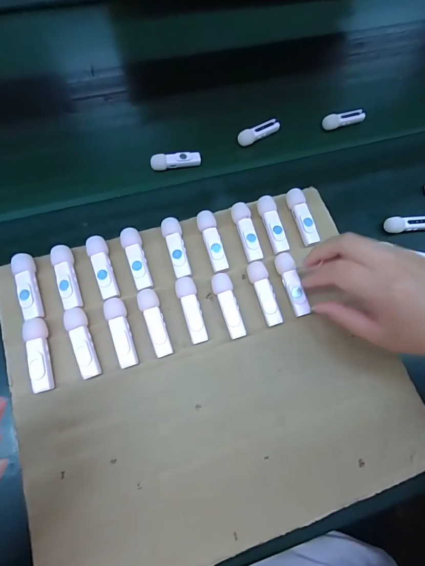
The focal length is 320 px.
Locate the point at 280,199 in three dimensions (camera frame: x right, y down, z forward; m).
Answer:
(0.075, -0.093, 0.354)

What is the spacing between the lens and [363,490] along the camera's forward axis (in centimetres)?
27.2

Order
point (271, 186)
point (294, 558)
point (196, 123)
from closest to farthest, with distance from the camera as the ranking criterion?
1. point (294, 558)
2. point (271, 186)
3. point (196, 123)

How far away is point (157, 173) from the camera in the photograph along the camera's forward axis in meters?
0.42

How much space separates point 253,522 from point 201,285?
0.21 meters

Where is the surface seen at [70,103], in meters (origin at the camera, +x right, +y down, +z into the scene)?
(-0.322, -0.410, 0.729)

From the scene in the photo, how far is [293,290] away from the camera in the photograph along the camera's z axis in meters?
0.31

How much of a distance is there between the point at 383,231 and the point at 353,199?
58 mm

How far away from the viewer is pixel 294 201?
1.133 feet

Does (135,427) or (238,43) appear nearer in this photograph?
(135,427)

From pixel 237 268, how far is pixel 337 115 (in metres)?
0.30

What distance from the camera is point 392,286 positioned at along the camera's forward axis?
231 millimetres

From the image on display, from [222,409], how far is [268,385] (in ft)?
0.16

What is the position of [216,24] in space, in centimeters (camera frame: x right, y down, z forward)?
(0.7, -43.1, 53.3)

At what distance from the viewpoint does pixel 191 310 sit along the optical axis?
30.1cm

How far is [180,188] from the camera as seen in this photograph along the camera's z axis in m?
0.42

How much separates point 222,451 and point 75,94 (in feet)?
2.60

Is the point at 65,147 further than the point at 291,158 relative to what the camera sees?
Yes

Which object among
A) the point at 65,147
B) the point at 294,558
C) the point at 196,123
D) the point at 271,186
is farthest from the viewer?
the point at 65,147

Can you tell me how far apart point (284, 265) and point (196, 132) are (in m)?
0.28

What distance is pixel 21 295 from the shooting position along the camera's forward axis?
29.0 centimetres

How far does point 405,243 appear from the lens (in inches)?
15.72

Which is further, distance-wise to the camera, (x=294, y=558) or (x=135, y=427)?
(x=294, y=558)
